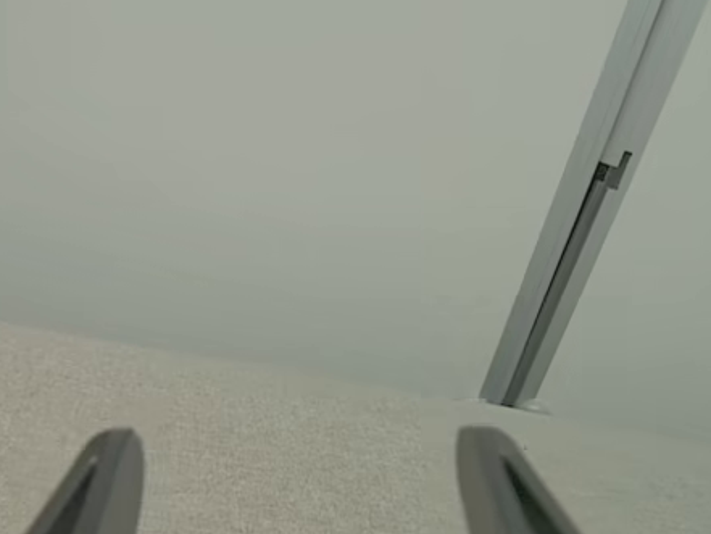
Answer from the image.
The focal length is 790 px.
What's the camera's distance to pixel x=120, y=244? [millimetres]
Roughly 689 mm.

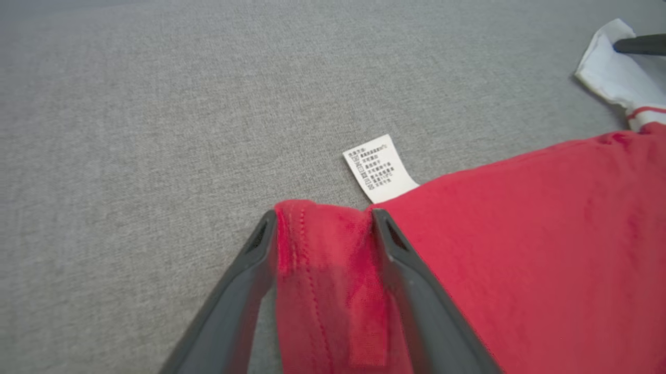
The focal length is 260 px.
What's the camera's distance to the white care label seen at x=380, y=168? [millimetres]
Roughly 123 mm.

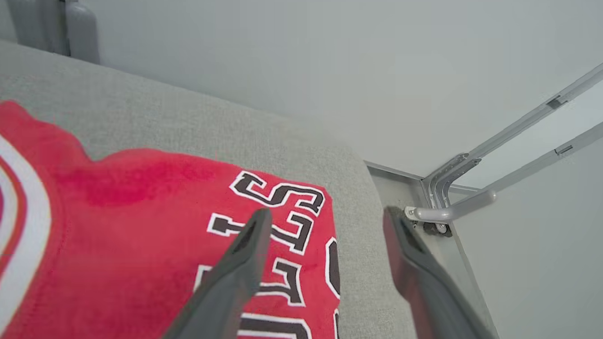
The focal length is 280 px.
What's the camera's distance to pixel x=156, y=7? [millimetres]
Roughly 468 mm.

